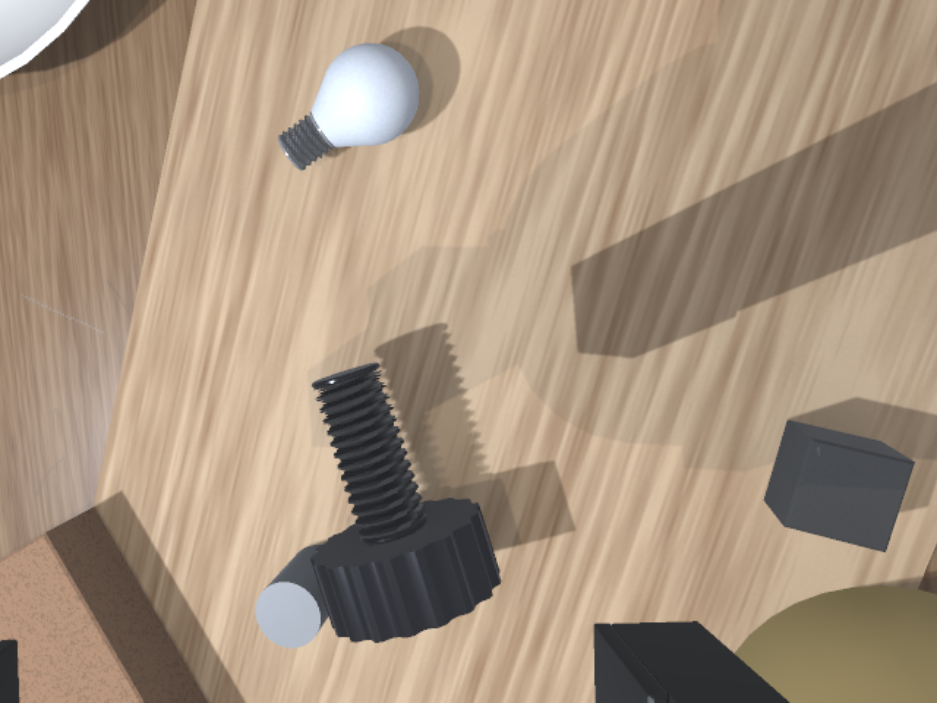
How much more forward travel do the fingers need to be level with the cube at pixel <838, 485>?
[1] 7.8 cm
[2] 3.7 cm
[1] 7.8 cm
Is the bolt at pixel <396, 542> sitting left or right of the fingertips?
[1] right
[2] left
[1] right
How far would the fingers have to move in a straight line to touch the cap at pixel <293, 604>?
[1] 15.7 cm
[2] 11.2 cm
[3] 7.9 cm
[2] 11.2 cm
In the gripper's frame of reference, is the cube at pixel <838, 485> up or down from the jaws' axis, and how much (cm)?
up: 1.5 cm
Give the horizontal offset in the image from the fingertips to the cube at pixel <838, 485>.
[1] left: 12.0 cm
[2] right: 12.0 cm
[2] right: 12.0 cm
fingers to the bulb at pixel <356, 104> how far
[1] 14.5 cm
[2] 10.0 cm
[1] 14.5 cm
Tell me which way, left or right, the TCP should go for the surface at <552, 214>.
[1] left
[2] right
[2] right
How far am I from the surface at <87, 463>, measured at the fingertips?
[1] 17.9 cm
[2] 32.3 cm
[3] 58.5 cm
[1] 17.9 cm
